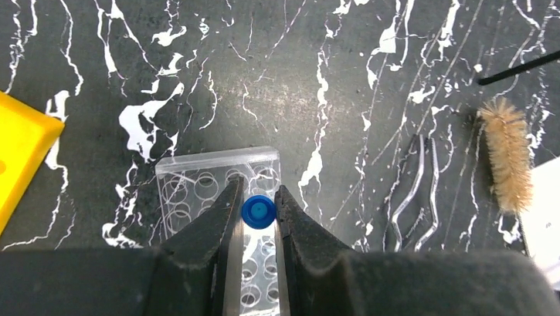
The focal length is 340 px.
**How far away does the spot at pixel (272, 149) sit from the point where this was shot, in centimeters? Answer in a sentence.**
I'd estimate 24 cm.

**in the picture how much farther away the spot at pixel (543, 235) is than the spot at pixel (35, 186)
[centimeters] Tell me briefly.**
Something like 9 cm.

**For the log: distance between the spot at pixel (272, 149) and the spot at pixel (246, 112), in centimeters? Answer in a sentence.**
I'd say 3 cm.

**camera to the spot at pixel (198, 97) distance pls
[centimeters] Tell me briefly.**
Depth: 23 cm.

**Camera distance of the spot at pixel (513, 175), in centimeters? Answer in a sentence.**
That's 27 cm.

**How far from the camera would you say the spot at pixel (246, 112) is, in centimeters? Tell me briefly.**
Somewhere near 23 cm.

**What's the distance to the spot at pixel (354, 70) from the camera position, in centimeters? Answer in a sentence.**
I'd say 25 cm.

